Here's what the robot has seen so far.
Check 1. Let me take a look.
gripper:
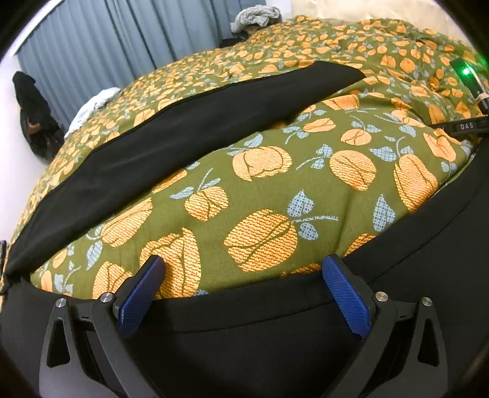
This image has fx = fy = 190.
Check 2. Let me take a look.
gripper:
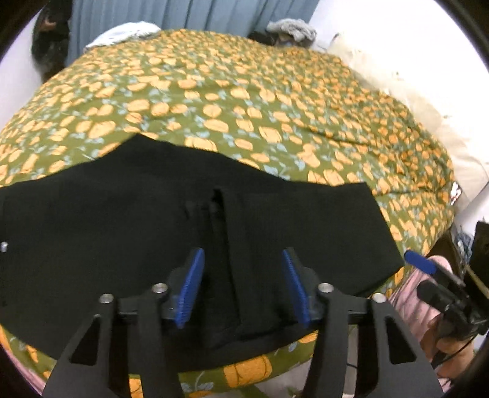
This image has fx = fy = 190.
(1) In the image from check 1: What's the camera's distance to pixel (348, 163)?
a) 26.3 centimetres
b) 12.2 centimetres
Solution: b
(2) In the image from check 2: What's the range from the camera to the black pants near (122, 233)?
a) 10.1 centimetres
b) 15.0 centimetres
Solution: b
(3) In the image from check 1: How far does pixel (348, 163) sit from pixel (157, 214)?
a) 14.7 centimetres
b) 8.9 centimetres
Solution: a
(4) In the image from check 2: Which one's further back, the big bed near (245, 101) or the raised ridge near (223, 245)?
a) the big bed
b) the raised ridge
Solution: a
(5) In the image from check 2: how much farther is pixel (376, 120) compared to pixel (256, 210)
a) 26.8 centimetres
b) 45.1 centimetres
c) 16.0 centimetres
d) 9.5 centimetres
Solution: b
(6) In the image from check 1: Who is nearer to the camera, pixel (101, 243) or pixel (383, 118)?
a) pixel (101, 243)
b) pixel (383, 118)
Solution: a
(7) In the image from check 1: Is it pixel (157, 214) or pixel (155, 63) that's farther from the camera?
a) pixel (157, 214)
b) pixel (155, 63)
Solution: b
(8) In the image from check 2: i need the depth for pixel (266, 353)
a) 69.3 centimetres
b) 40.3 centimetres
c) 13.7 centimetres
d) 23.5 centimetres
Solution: c
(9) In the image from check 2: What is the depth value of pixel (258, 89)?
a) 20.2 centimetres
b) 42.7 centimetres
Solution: b
